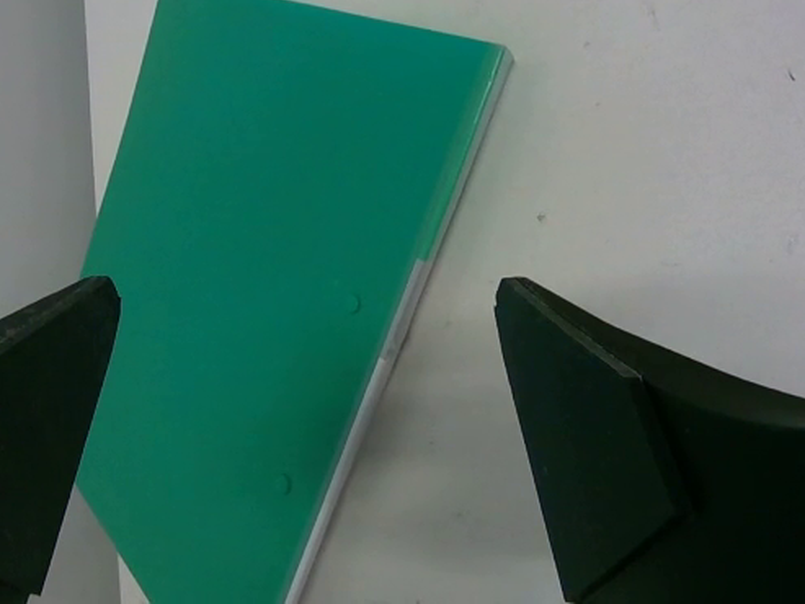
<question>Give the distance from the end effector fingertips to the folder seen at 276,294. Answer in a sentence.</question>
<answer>The fingertips are 0.139 m from the folder seen at 276,294.</answer>
